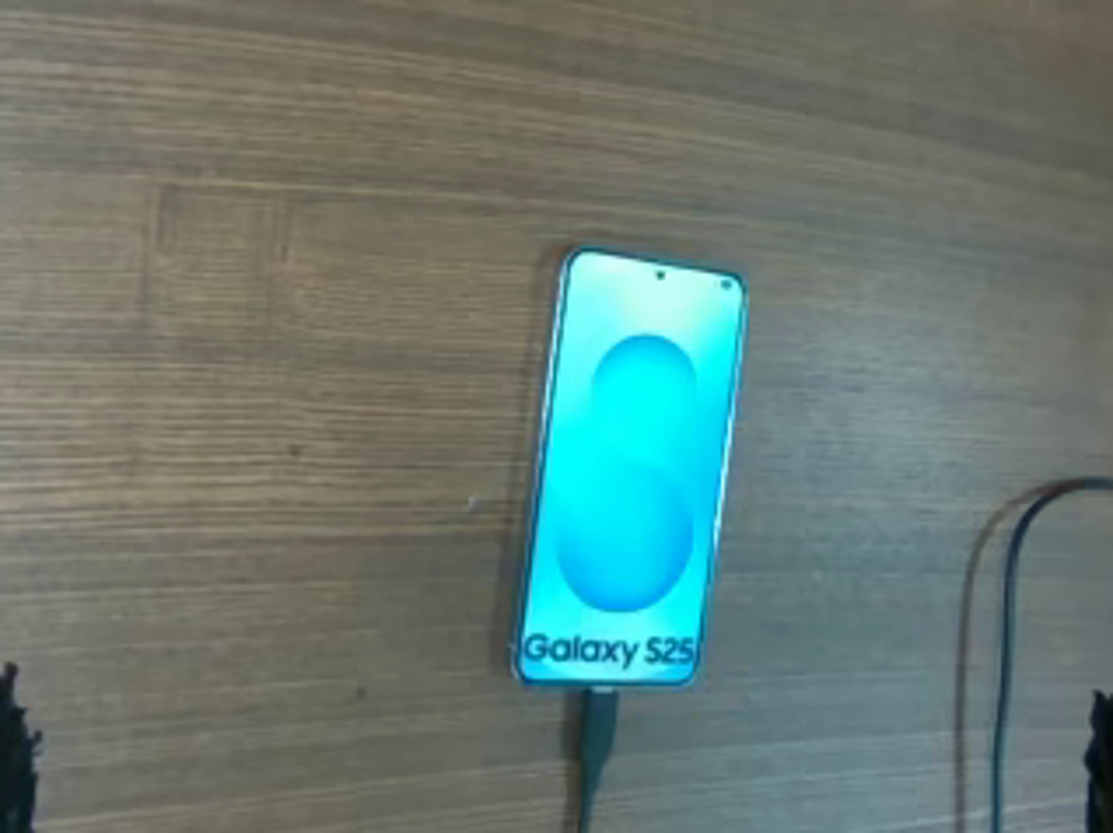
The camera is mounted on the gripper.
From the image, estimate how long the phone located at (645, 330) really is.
about 14.5 cm
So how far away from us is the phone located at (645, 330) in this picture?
about 38.8 cm
